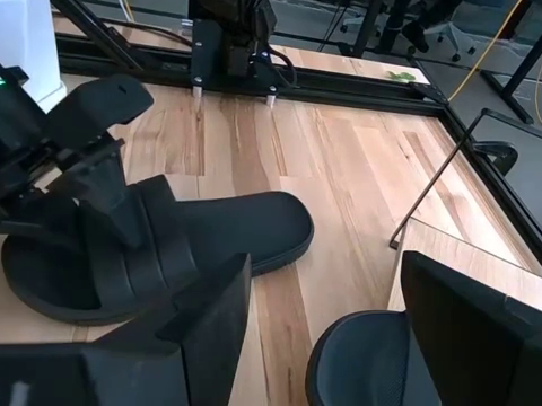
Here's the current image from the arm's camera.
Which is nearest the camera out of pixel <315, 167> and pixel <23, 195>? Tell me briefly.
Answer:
Pixel <23, 195> is nearer the lens.
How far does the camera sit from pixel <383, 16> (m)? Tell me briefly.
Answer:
3.315 meters from the camera.
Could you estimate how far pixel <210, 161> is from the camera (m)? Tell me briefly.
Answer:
Its depth is about 0.447 meters.
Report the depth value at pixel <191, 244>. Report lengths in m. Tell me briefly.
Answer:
It's roughly 0.319 meters from the lens.
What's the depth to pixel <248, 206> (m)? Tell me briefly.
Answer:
Depth: 0.366 meters.
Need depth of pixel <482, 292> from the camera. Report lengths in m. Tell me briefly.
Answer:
Somewhere near 0.074 meters.
